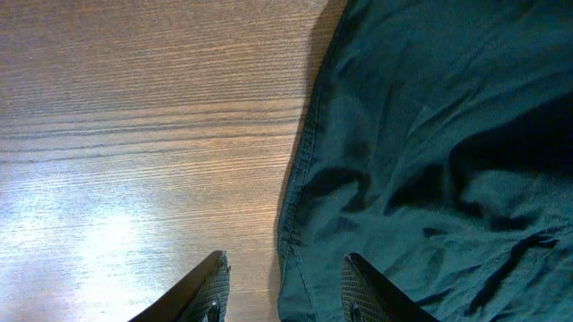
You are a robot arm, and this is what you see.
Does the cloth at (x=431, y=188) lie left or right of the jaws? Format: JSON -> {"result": "right"}
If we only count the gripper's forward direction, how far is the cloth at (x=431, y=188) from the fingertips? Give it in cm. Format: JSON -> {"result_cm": 12.5}
